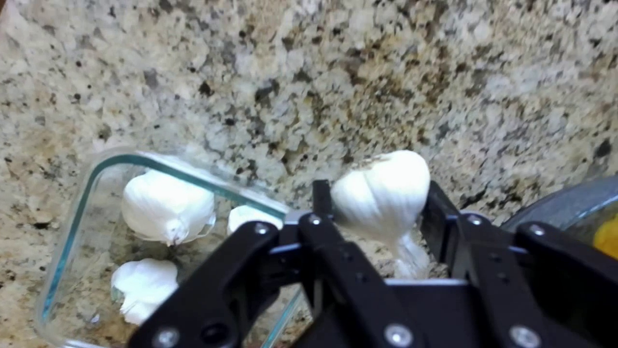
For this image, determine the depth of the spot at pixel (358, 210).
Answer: Around 0.155 metres.
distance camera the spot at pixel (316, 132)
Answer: Around 0.279 metres.
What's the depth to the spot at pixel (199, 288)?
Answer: Around 0.090 metres.
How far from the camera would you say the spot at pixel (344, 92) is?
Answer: Around 0.270 metres.
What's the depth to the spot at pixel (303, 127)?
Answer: Around 0.276 metres.
